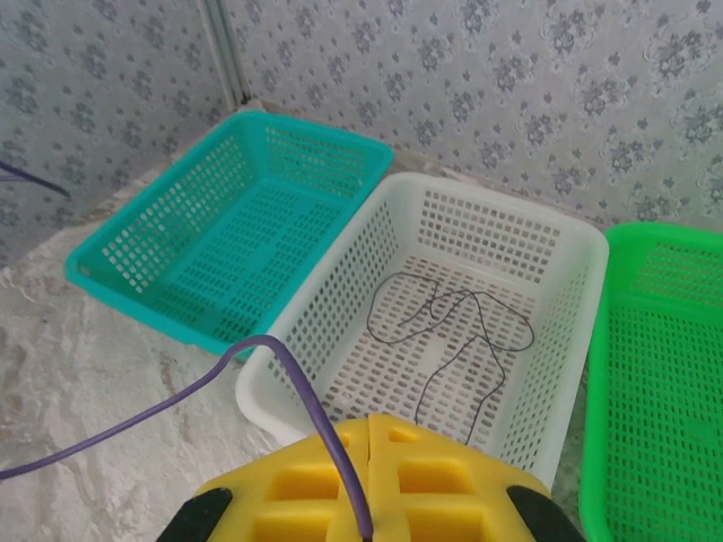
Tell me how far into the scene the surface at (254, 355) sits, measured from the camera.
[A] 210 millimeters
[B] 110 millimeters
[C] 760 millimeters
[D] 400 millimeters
D
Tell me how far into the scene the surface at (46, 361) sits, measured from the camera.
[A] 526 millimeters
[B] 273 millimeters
A
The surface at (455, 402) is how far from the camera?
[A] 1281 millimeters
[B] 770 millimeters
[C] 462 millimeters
C
